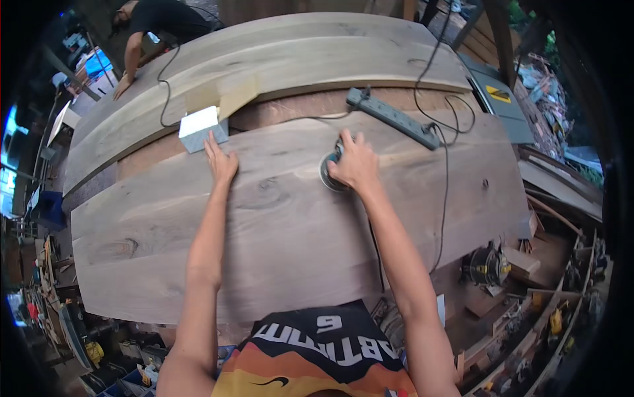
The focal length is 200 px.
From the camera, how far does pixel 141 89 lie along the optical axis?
1.754 ft

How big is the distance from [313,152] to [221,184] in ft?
0.889

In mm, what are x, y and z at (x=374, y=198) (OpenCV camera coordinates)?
(122, -18, 365)

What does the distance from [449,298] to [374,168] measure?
157.1 centimetres

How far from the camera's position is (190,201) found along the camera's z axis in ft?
1.795

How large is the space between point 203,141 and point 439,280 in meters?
1.773

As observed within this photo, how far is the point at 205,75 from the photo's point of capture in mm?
551

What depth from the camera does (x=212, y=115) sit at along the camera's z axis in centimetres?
48.1

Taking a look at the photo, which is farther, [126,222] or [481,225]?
[481,225]

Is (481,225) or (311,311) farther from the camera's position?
(481,225)

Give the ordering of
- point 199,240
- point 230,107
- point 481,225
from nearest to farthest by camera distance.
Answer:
point 199,240, point 230,107, point 481,225

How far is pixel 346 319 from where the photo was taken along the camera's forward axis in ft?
1.397

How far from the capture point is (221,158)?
47.9 centimetres

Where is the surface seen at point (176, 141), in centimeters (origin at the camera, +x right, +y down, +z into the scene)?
(-49.4, -24.7, 61.2)

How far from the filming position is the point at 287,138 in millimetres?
578

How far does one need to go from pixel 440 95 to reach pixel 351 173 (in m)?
0.720

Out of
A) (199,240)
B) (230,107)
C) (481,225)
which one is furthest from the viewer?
(481,225)

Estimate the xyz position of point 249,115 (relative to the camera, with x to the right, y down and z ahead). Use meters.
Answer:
(-0.207, -0.321, 0.634)

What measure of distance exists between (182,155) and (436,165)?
0.827 meters

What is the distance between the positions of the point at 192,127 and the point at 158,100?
320 mm

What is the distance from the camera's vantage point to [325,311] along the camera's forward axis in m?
0.486

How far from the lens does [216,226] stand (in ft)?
1.261

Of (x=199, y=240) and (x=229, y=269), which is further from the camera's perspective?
(x=229, y=269)
